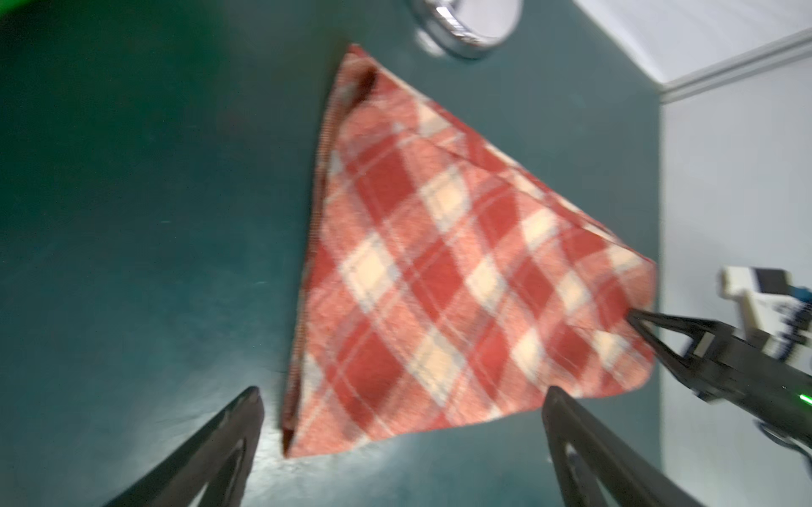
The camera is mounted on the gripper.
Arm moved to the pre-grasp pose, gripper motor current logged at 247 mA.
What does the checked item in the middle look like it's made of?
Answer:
Soft woven fabric
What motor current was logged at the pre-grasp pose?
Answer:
The logged gripper motor current was 247 mA.
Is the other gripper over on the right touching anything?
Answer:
Yes, its tip is at the right edge of the checked cloth.
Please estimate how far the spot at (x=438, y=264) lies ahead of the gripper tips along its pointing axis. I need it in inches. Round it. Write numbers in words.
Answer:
Six inches
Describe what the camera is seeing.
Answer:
A red and cream plaid cloth lies on a dark green surface, with a black gripper at its right edge and two dark fingertips at the bottom of the view.
